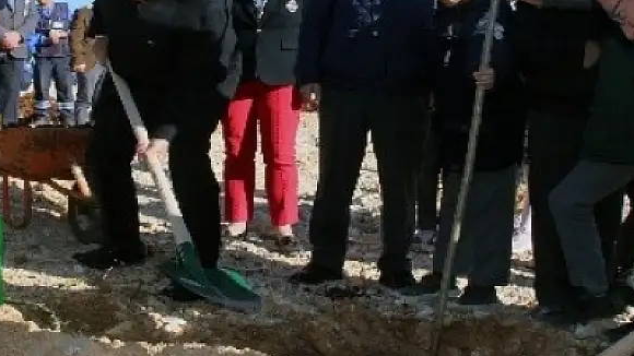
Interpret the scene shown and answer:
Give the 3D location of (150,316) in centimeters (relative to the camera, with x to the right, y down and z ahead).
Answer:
(-73, 60, 452)

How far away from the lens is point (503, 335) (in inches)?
175

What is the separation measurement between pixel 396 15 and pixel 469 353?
161 cm

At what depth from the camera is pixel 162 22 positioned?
4542 millimetres

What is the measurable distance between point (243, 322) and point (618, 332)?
63.9 inches

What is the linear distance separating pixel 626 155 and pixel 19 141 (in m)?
3.30

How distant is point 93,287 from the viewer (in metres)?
4.95

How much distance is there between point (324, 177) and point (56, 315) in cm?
147

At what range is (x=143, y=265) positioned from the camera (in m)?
5.39

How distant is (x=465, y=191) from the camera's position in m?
4.11

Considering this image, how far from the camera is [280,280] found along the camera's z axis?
17.5ft

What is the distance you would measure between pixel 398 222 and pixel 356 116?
58 cm

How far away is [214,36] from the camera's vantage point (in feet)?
15.1

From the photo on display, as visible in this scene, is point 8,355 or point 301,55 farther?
point 301,55

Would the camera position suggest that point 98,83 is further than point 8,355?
Yes

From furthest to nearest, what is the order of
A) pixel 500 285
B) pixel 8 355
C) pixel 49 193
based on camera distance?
1. pixel 49 193
2. pixel 500 285
3. pixel 8 355

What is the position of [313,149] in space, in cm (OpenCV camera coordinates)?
(-4, -32, 1129)

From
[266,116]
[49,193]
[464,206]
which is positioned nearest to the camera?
[464,206]

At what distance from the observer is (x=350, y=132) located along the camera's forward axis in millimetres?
4974

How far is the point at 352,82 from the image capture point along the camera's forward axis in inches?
194

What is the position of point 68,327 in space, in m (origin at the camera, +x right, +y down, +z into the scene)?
(-1.03, 0.62, 4.31)

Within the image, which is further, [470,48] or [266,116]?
[266,116]

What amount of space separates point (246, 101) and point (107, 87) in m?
1.13
